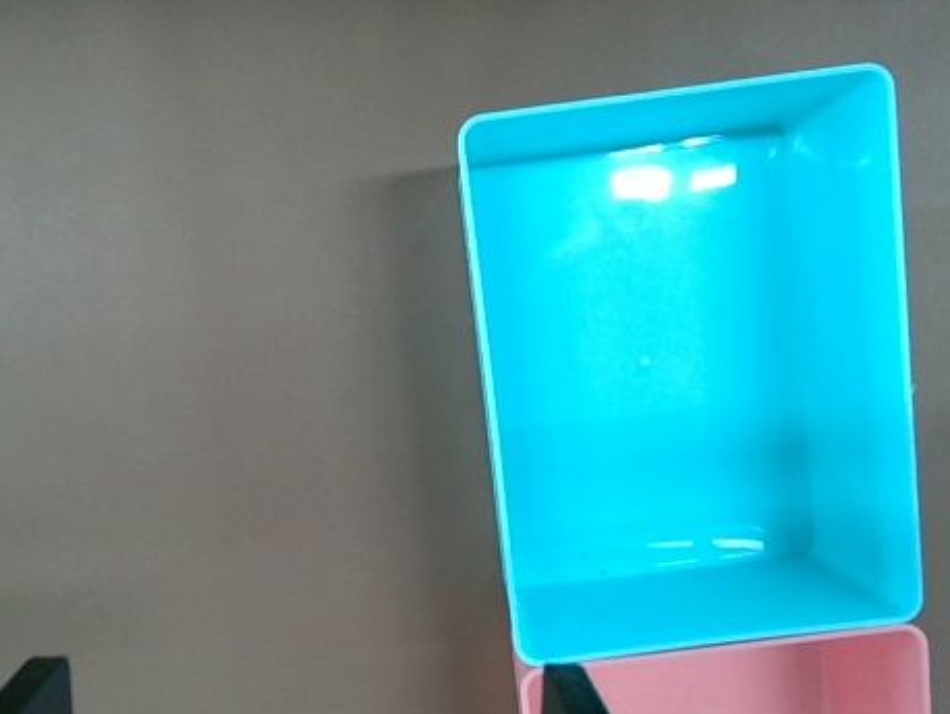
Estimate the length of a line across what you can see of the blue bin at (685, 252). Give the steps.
True span ~ 32.1 cm
Edges: (671, 90), (734, 641)
Span in the image = sqrt((734 - 671)**2 + (641 - 90)**2) = 555 px
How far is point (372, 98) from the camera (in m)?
0.54
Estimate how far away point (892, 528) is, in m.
0.47
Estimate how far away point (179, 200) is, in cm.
54.5
